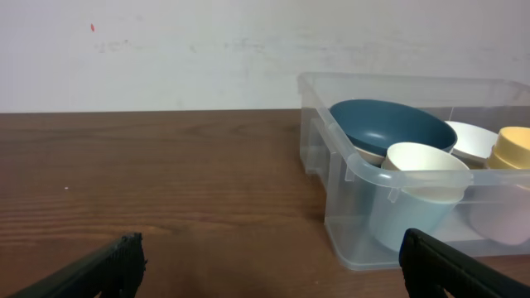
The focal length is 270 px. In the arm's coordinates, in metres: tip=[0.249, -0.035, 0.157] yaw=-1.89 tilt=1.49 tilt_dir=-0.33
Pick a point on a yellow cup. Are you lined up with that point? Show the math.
Yellow cup: at (512, 145)
Going straight down, the gripper lands: below the image
Offset right in the image: about 0.252 m
Offset up in the image: about 0.169 m
Image right, in the arm's axes = (cos(yaw), sin(yaw)) = (cos(-1.89), sin(-1.89)) = (-0.314, -0.949)
Image up, in the arm's axes = (-sin(yaw), cos(yaw)) = (0.949, -0.314)
Move = offset right * image right + offset up * image up = 0.252 * (-0.314, -0.949) + 0.169 * (0.949, -0.314) = (0.081, -0.292) m
Target = tip + move = (0.249, -0.035) + (0.081, -0.292) = (0.330, -0.327) m
Distance to move = sqrt(0.081^2 + (-0.292)^2) = 0.303 m
Lined up (within 0.02 m)? 0.303 >= 0.02, so no
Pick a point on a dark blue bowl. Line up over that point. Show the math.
Dark blue bowl: at (379, 123)
Going straight down, the gripper lands: below the image
Offset right in the image: about 0.193 m
Offset up in the image: about 0.336 m
Image right, in the arm's axes = (cos(yaw), sin(yaw)) = (cos(-1.89), sin(-1.89)) = (-0.314, -0.949)
Image up, in the arm's axes = (-sin(yaw), cos(yaw)) = (0.949, -0.314)
Move = offset right * image right + offset up * image up = 0.193 * (-0.314, -0.949) + 0.336 * (0.949, -0.314) = (0.258, -0.289) m
Target = tip + move = (0.249, -0.035) + (0.258, -0.289) = (0.507, -0.324) m
Distance to move = sqrt(0.258^2 + (-0.289)^2) = 0.387 m
Lined up to begin with (within 0.02 m)? 0.387 >= 0.02, so no
